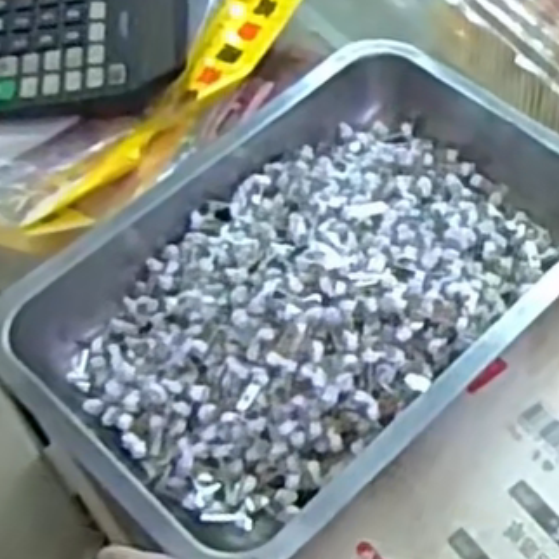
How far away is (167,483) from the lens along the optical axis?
522 mm

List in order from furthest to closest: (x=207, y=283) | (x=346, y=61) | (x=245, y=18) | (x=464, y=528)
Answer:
(x=245, y=18) > (x=346, y=61) > (x=207, y=283) > (x=464, y=528)

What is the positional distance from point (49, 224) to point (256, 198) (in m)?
0.119

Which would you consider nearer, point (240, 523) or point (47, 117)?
point (240, 523)

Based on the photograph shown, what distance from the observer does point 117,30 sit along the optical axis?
0.701 metres

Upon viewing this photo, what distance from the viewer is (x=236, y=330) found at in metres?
0.532

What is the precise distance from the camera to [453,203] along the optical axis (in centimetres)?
59.8

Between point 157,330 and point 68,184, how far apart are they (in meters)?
0.116

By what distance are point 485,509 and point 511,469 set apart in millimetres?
25

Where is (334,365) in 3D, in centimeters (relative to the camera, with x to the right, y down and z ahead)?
(2.7, 4.2, 51.2)

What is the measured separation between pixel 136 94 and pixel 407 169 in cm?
18.3

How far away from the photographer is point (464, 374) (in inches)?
20.14

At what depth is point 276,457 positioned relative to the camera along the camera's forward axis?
515 mm

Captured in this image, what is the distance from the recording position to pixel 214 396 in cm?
52.7

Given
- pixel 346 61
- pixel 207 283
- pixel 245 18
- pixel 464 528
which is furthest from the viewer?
pixel 245 18

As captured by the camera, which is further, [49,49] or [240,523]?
[49,49]

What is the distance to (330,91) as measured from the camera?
2.100 feet

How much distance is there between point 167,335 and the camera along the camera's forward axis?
56.3 centimetres

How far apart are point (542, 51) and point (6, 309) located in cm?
32.4

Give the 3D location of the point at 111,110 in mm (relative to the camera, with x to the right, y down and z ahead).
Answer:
(-107, -108, 682)

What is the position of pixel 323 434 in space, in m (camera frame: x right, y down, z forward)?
(0.022, 0.075, 0.510)

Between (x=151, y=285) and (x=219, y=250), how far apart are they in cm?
4.5

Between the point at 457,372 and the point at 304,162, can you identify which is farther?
the point at 304,162
